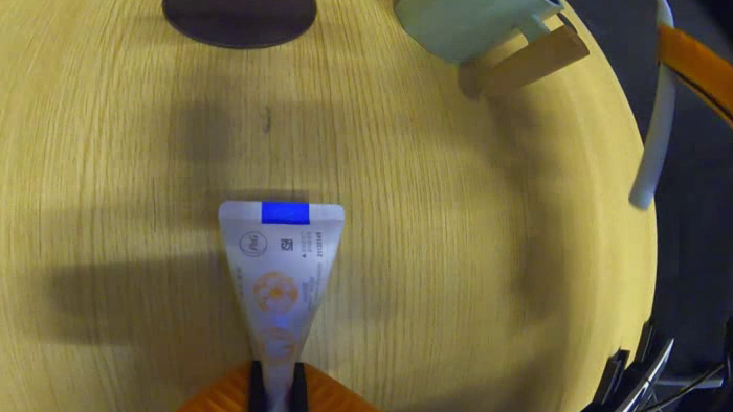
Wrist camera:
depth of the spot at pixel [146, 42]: 4.6 inches
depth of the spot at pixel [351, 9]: 6.8 inches
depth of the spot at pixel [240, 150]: 5.0 inches
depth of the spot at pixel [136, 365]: 3.7 inches
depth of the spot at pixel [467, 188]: 7.0 inches
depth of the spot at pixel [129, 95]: 4.4 inches
